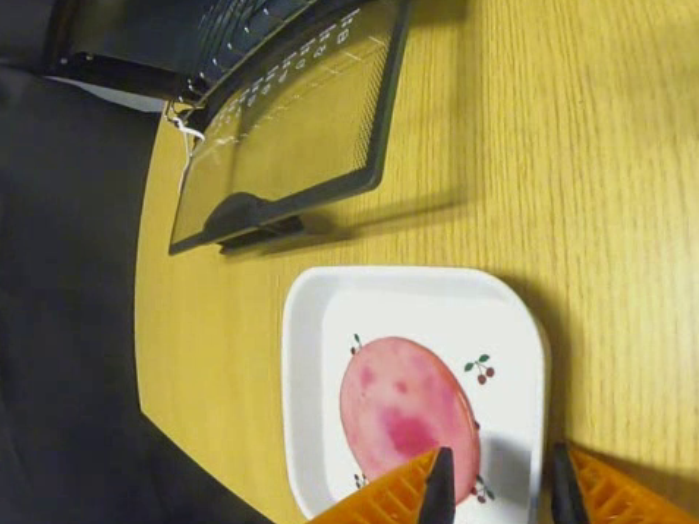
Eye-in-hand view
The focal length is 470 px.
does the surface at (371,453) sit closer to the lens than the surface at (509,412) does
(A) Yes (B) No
B
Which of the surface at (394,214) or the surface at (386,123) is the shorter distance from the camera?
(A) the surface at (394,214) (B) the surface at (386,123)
B
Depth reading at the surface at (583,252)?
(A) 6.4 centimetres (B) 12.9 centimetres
B
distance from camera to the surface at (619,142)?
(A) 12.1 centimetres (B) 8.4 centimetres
A
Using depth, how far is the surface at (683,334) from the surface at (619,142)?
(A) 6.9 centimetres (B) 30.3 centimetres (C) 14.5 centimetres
A
